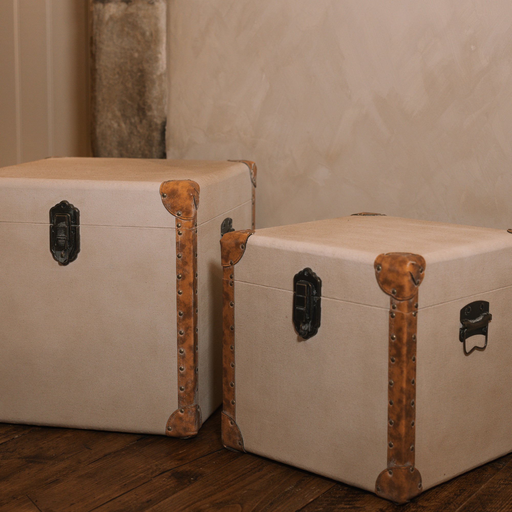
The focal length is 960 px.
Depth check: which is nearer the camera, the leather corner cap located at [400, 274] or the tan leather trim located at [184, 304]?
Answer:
The leather corner cap.
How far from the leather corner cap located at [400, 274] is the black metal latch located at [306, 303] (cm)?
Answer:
17cm.
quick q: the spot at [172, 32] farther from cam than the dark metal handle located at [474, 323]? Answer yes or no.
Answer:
Yes.
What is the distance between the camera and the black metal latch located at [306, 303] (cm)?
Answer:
146cm.
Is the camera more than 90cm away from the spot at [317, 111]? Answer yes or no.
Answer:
Yes.
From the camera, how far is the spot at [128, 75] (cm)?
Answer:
212cm.
